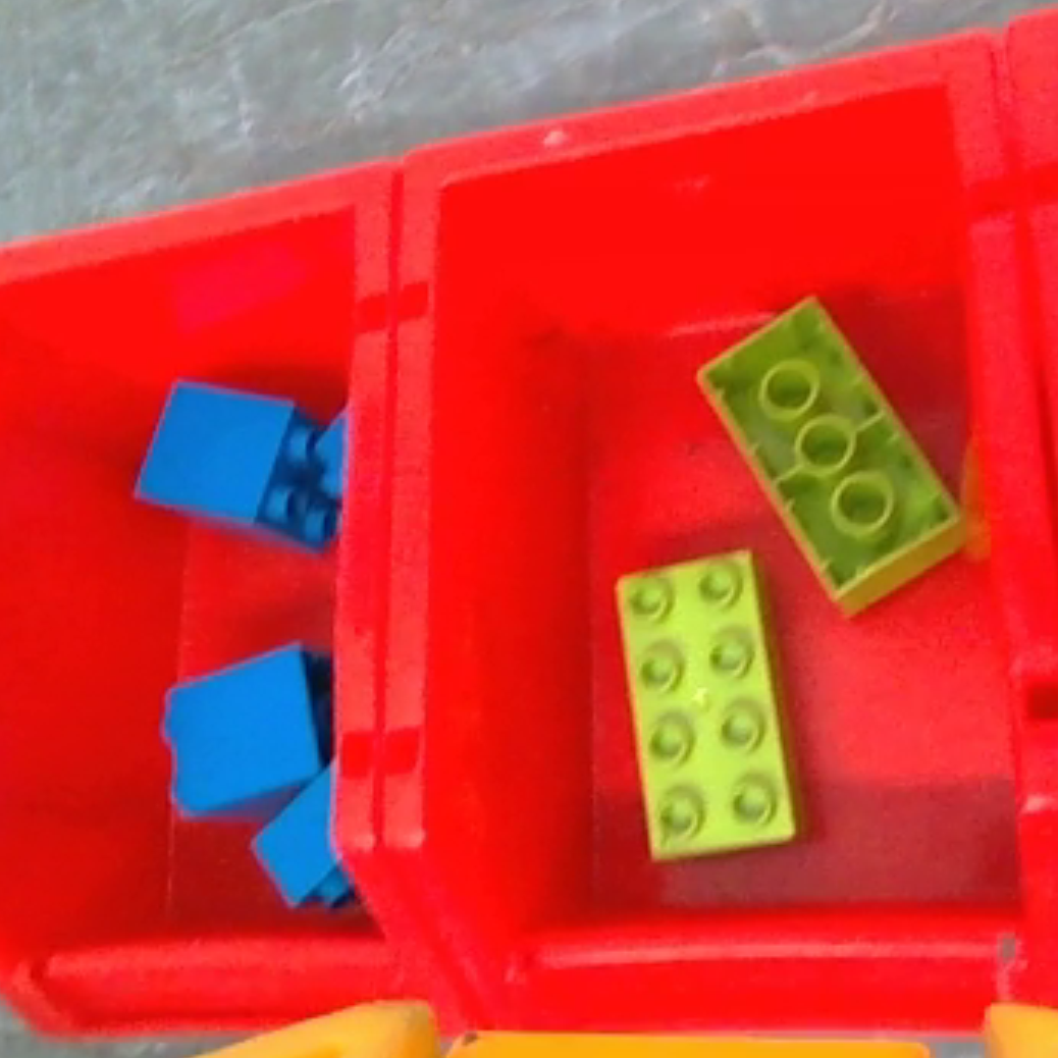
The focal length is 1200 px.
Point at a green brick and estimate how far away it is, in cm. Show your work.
Location: (836, 460)
Endpoints: (752, 338), (911, 577)
Size in pixels = sqrt((911 - 752)^2 + (577 - 338)^2) = 287 px
True size: about 6.5 cm
Depth = focal length * true size / size in pixels = 1200 * 6.5 / 287 = 27.2 cm
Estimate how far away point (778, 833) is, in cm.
25.2
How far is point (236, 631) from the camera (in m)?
0.322
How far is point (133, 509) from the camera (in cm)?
31.6
